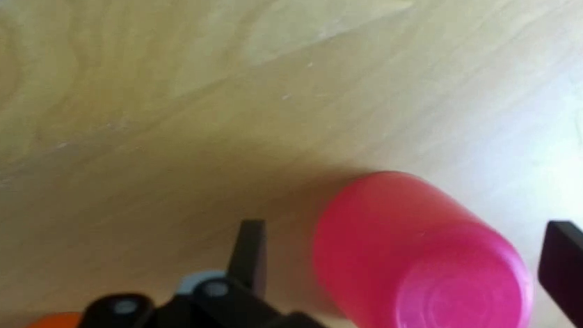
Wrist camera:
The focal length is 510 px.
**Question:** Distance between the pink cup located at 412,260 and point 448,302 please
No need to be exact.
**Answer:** roughly 19 mm

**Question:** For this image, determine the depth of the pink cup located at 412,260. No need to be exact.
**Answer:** roughly 164 mm

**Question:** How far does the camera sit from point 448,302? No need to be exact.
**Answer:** roughly 165 mm

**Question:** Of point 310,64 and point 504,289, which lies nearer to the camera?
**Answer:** point 504,289

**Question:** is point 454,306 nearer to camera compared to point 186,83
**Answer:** yes

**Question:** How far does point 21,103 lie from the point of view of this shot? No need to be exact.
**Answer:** roughly 228 mm

